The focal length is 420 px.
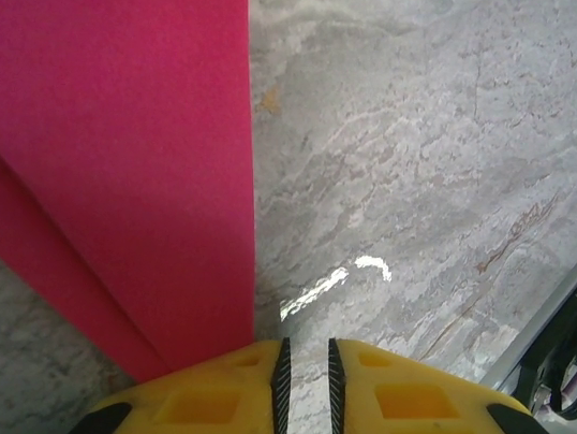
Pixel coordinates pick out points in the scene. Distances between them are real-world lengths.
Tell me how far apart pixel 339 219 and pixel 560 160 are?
0.146 m

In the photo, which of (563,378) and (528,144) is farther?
(563,378)

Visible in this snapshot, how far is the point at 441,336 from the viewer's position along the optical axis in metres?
0.158

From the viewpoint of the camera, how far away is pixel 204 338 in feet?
0.254

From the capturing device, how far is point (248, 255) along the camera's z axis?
78 millimetres

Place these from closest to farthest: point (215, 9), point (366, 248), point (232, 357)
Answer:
1. point (215, 9)
2. point (232, 357)
3. point (366, 248)

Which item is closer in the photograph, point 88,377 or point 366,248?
point 88,377

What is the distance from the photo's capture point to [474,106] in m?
0.118

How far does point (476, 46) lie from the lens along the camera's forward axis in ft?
0.358

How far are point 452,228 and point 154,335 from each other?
99 mm

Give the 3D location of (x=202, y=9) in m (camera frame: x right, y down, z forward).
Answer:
(-0.012, -0.029, 0.058)

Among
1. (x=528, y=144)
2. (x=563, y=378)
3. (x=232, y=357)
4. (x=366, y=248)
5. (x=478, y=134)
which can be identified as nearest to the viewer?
(x=232, y=357)

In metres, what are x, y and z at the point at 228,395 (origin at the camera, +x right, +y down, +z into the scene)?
(-0.010, 0.029, 0.070)

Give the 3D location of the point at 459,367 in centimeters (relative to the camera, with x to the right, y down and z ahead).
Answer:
(7.5, 6.6, 18.4)

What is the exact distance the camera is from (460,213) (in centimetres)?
13.5

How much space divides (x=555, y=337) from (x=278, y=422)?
27.1 centimetres

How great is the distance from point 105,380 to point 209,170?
38mm

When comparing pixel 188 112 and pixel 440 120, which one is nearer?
pixel 188 112

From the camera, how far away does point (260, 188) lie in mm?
77

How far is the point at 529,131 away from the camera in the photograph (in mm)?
151

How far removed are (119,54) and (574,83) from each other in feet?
0.599

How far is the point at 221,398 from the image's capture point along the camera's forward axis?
7.0cm

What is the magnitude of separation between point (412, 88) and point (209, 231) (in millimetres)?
59
